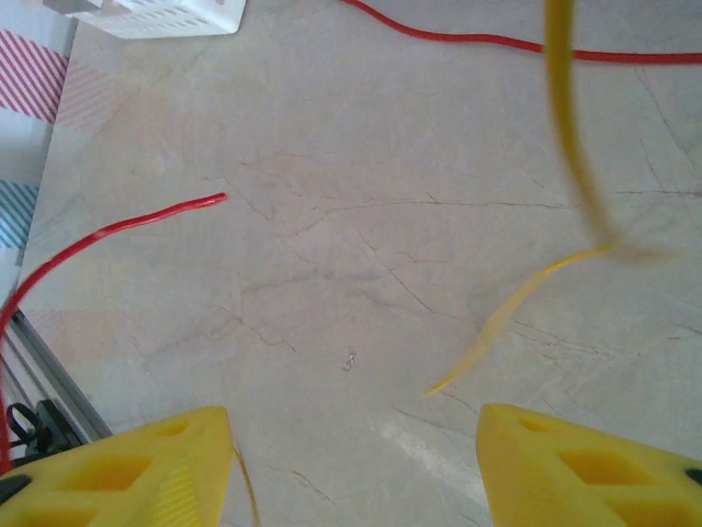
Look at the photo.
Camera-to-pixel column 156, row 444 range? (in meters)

0.074

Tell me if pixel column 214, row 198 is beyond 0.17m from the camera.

yes

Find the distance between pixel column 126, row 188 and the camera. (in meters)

0.389

